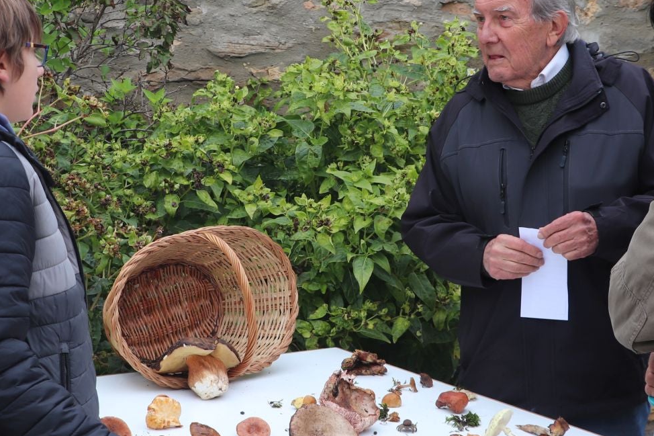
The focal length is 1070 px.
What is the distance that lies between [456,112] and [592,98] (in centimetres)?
37

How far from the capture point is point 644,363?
106 inches

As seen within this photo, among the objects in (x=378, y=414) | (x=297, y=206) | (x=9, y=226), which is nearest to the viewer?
(x=9, y=226)

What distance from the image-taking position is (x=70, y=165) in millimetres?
3146

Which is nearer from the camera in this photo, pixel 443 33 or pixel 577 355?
pixel 577 355

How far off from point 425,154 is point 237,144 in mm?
627

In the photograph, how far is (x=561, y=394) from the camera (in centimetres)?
256

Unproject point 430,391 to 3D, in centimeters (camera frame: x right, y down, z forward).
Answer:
(25, 42, 258)

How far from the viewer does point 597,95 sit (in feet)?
8.54

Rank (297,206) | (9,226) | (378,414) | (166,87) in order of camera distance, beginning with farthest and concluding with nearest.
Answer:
(166,87), (297,206), (378,414), (9,226)

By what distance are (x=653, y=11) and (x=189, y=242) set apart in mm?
1254

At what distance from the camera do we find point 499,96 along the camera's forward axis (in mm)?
2724

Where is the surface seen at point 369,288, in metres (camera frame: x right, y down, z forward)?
(0.13, 0.21, 3.26)

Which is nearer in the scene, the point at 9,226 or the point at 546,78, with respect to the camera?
the point at 9,226

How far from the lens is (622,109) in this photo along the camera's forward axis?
261 cm

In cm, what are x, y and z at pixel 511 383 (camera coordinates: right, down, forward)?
(45, 40, 260)

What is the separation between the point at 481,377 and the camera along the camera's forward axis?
2.65m

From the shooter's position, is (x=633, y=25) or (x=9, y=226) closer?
(x=9, y=226)

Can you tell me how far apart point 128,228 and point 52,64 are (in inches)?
33.1

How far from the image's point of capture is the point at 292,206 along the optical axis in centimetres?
313

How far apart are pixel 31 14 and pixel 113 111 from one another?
190 cm

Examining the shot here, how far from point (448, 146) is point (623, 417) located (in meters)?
0.80

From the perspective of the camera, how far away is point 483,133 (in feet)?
8.87
